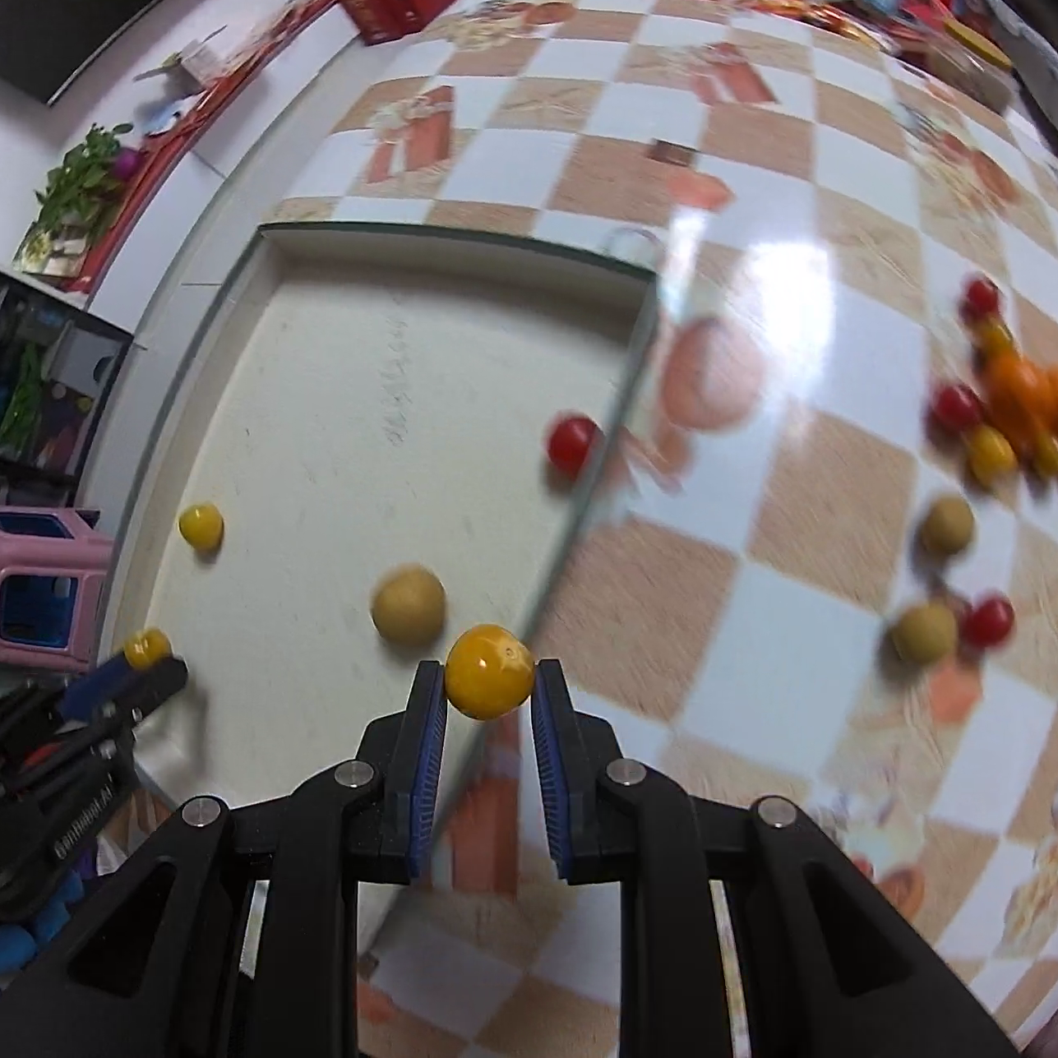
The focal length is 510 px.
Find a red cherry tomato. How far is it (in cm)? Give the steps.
Location: (573, 436)
Edges: (556, 469), (584, 415)
Span in pixels = √((584 − 556)² + (469 − 415)²) = 61 px
Physical span ≈ 2.2 cm
Distance = focal length × physical span / span in pixels = 510 × 2.2 / 61 = 18.4 cm
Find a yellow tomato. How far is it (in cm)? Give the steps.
Location: (491, 670)
Edges: (454, 706), (519, 641)
Span in pixels = √((519 − 454)² + (706 − 641)²) = 92 px
Physical span ≈ 2.1 cm
Distance = focal length × physical span / span in pixels = 510 × 2.1 / 92 = 11.6 cm
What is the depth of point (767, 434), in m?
0.166
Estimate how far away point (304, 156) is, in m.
1.078
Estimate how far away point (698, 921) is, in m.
0.042
